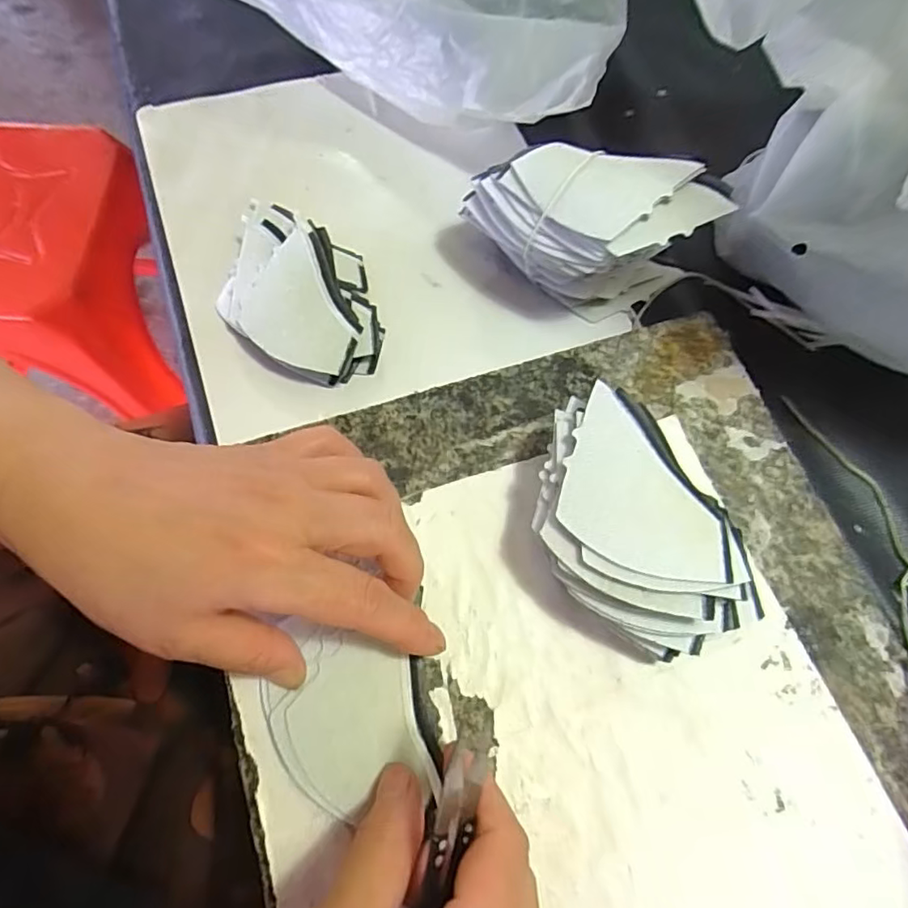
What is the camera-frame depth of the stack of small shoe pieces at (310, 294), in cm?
34.9
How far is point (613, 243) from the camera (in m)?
0.300
